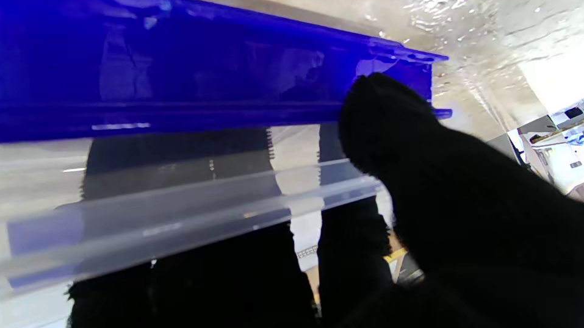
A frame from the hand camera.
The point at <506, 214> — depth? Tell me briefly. The z-distance from the camera to the point at <506, 214> is 56mm.
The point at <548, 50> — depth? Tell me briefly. The z-distance from the camera to the point at <548, 50> is 286mm.
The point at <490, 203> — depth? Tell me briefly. The z-distance from the camera to the point at <490, 203> is 57mm.
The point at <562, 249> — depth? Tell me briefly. The z-distance from the camera to the point at <562, 249> is 53mm.
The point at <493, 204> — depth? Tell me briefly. The z-distance from the camera to the point at <493, 204> is 57mm.
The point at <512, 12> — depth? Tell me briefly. The z-distance from the camera to the point at <512, 12> is 192mm.
